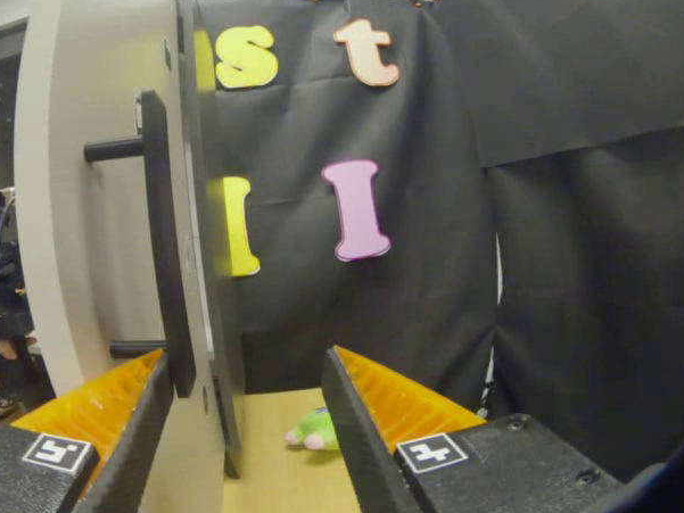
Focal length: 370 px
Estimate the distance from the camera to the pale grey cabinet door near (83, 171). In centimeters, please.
11.0
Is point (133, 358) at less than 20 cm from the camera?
Yes
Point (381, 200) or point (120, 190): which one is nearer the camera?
point (120, 190)
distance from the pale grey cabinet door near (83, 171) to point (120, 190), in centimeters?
5.0
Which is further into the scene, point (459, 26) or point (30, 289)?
point (459, 26)
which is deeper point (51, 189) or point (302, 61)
point (302, 61)
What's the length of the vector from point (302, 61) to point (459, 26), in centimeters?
52.2
